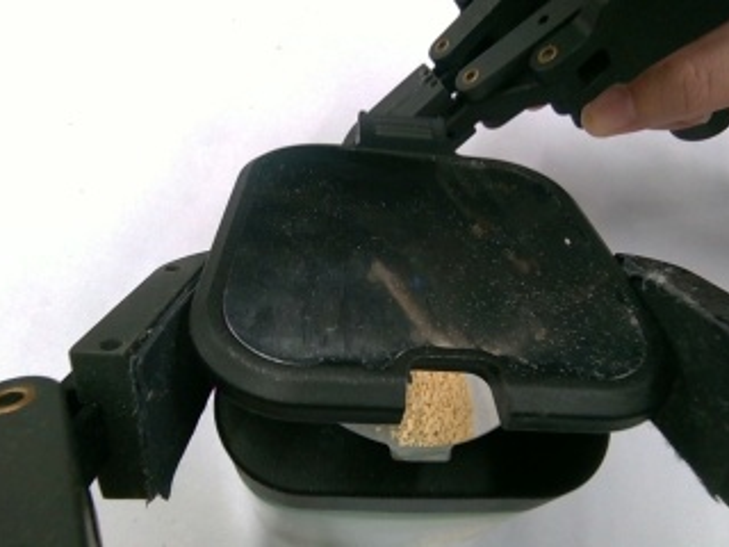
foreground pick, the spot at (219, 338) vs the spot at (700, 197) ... The spot at (219, 338).
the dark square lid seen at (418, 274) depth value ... 3.3in.
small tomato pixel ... Small tomato not found.
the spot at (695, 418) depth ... 3.0in.
